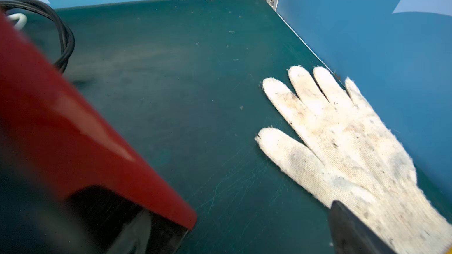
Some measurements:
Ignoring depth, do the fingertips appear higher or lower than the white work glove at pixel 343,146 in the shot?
lower
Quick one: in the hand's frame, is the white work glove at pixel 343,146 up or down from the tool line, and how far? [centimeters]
4.5 down
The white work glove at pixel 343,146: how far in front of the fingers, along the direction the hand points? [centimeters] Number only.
12.0
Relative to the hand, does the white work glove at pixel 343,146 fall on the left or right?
right
